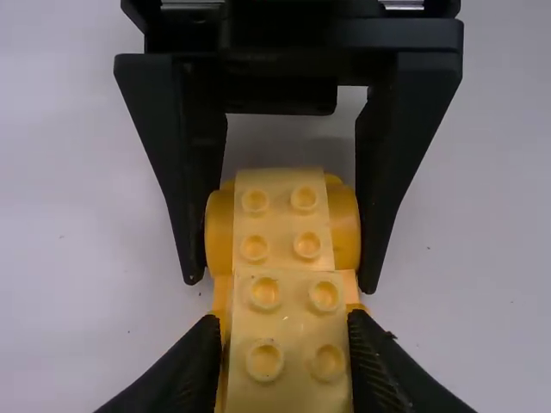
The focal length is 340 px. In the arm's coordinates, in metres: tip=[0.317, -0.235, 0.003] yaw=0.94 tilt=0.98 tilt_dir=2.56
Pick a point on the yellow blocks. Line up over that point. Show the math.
Yellow blocks: pixel (294, 327)
Going straight down, the gripper lands at: (284, 331)
Offset right in the image ≈ 0.003 m
Offset up in the image ≈ 0.001 m
Image right, in the arm's axes = (cos(yaw), sin(yaw)) = (cos(0.94), sin(0.94)) = (0.590, 0.808)
Image up, in the arm's axes = (-sin(yaw), cos(yaw)) = (-0.808, 0.590)
Move = offset right × image right + offset up × image up = 0.003 × (0.590, 0.808) + 0.001 × (-0.808, 0.590) = (0.001, 0.003) m
Goal = tip + move = (0.317, -0.235) + (0.001, 0.003) = (0.318, -0.232) m
Length of the move = √(0.001² + 0.003²) = 0.003 m
Lined up to begin with (within 0.02 m)? 0.003 < 0.02, so yes
